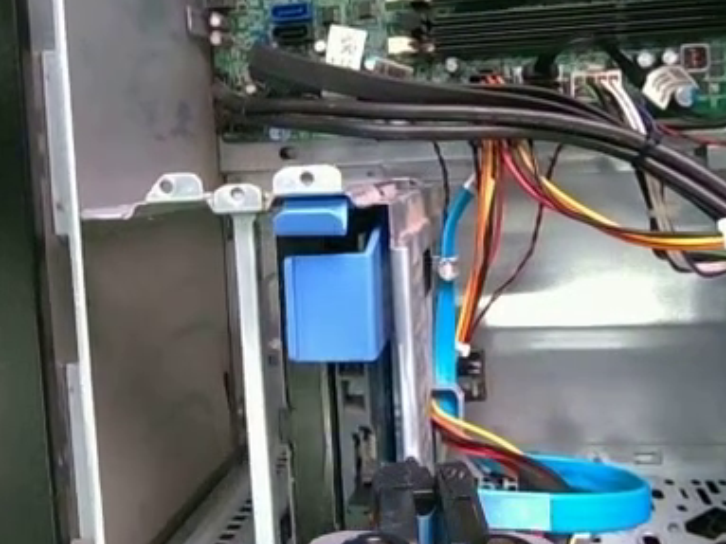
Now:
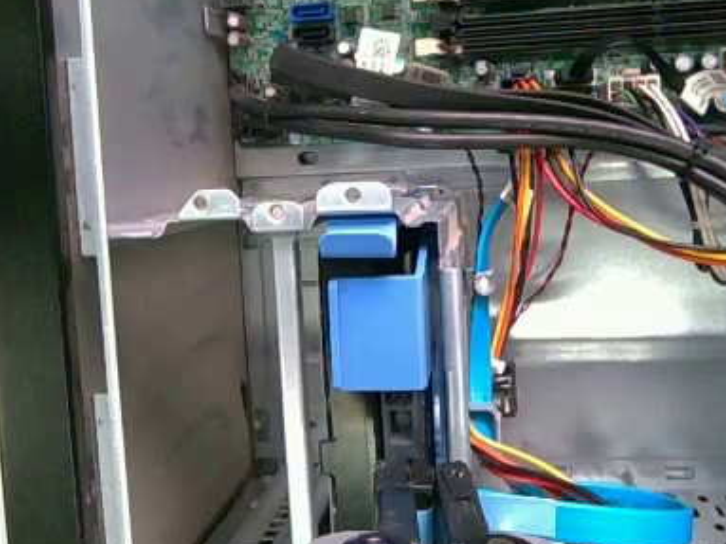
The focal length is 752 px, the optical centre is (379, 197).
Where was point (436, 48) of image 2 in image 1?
[408, 46]
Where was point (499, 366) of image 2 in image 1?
[464, 350]
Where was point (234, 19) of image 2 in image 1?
[216, 20]
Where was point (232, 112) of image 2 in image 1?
[214, 109]
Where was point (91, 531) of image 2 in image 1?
[64, 492]
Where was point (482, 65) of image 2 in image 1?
[452, 62]
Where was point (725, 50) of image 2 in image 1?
[685, 46]
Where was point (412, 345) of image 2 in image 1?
[362, 319]
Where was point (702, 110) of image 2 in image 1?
[663, 105]
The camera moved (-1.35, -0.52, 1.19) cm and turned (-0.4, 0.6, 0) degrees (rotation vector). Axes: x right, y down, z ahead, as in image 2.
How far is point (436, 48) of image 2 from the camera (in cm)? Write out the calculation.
In image 1: (408, 46)
Lens distortion: small
Corrected for the turn = (408, 46) rotated by (0.4, -0.6, 0) degrees = (400, 41)
Disparity in x = 400 − 436 = -36 px
Pixels from centre = 400 − 379 = 21 px
Depth = (focal length × move right − pixels from centre × move ahead) ÷ disparity = (752 × (-1.35) − 21 × 1.19) ÷ (-36) = (-1015.2 − 24.99) ÷ (-36) = -1040.19 ÷ (-36) = 28.9 cm
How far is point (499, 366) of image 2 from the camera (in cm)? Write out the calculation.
In image 1: (464, 350)
Lens distortion: small
Corrected for the turn = (464, 350) rotated by (0.4, -0.6, 0) degrees = (456, 344)
Disparity in x = 456 − 499 = -43 px
Pixels from centre = 456 − 379 = 77 px
Depth = (focal length × move right − pixels from centre × move ahead) ÷ disparity = (752 × (-1.35) − 77 × 1.19) ÷ (-43) = (-1015.2 − 91.63) ÷ (-43) = -1106.83 ÷ (-43) = 25.7 cm
